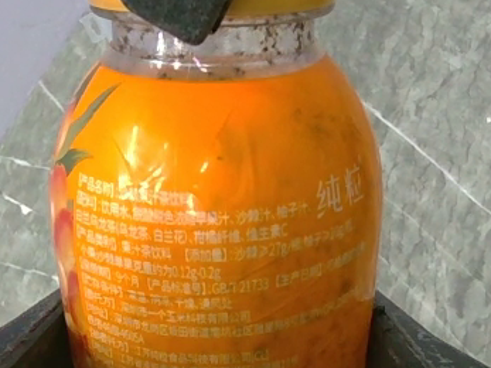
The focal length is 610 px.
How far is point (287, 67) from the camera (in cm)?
9.5
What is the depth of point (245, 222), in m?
0.091
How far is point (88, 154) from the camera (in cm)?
9.4
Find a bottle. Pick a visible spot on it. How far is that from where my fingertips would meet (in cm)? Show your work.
Where the fingertips would meet: pixel (230, 298), depth ~ 14.9 cm
Bottle: pixel (218, 179), depth ~ 8.9 cm
Forward = object depth - fingertip depth = 8.9 - 14.9 = -6.0 cm
Right of the fingertips ~ 0.1 cm
Down from the fingertips ~ -2.4 cm
Distance = sqrt(forward**2 + right**2 + down**2) = sqrt((-6.0)**2 + 0.1**2 + (-2.4)**2) = 6.5 cm
